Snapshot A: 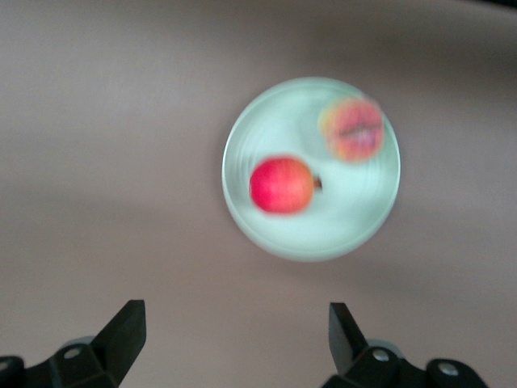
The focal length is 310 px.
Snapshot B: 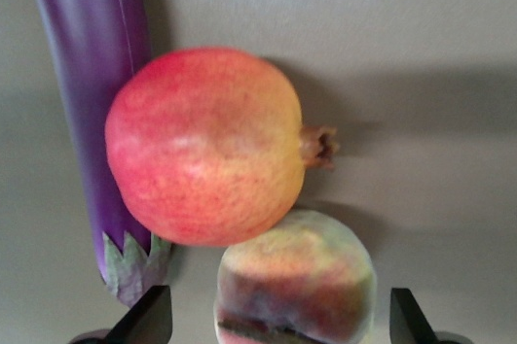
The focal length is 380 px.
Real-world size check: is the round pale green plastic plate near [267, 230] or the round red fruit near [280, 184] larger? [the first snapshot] the round pale green plastic plate
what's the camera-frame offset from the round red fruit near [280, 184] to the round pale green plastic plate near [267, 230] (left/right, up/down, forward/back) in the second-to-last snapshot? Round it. 1 centimetre left, 6 centimetres down, 6 centimetres forward
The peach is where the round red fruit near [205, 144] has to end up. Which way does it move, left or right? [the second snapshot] right
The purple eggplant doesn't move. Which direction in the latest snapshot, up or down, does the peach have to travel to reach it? up
